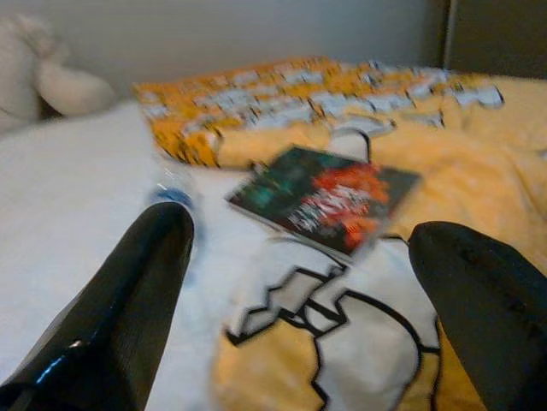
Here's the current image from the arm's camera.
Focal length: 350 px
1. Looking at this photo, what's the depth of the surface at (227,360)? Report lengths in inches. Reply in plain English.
The z-distance from the camera to the surface at (227,360) is 11.1 in.
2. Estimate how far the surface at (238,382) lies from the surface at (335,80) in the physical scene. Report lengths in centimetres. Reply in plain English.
The segment joining the surface at (335,80) and the surface at (238,382) has a length of 93.0 cm.
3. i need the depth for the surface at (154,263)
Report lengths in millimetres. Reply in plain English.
The surface at (154,263) lies at roughly 74 mm from the camera.
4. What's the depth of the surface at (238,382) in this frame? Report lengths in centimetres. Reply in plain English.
Measured from the camera, the surface at (238,382) is 27.6 cm away.
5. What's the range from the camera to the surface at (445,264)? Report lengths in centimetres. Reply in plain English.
Seen from the camera, the surface at (445,264) lies at a depth of 8.6 cm.
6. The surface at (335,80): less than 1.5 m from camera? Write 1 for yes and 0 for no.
1
